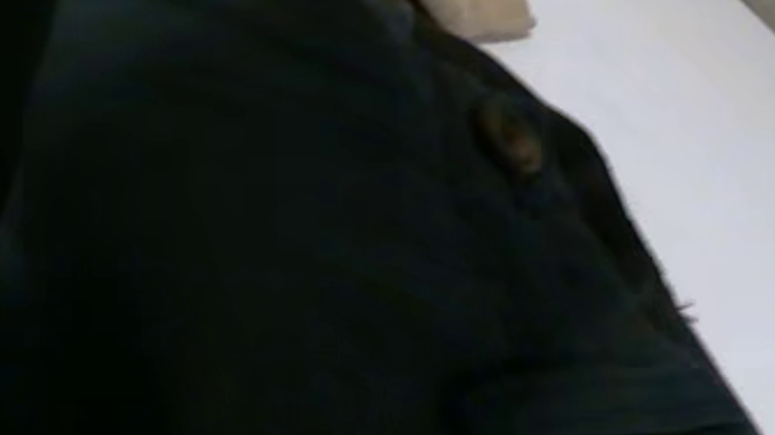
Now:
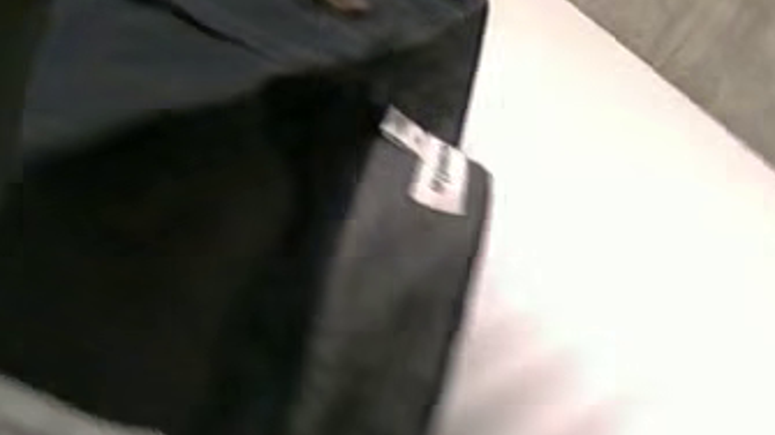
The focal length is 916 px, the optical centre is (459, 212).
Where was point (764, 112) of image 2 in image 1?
out of view
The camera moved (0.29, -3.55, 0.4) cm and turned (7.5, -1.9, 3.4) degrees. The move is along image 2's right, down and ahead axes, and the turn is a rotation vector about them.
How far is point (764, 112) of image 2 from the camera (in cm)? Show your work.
In image 1: out of view, so can't triangulate
Depth by eye: about 66.9 cm
